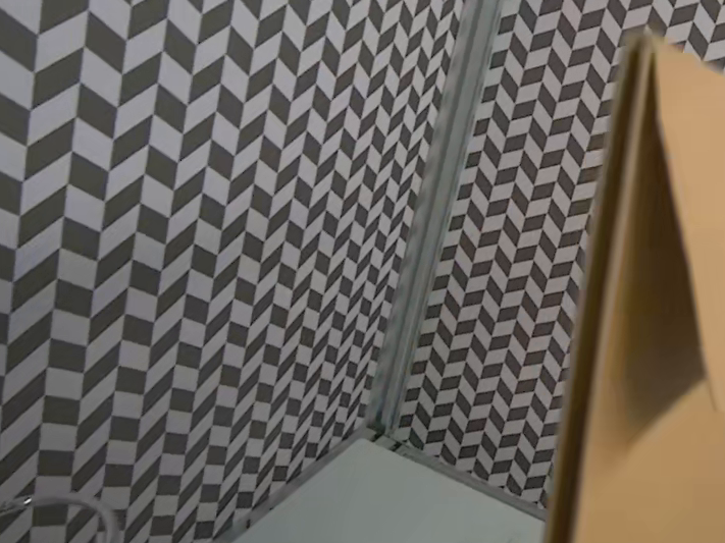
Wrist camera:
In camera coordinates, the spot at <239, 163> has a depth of 61.2 cm.
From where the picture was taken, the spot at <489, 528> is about 80.4 cm away.
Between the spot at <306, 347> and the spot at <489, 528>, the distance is 27.5 cm.
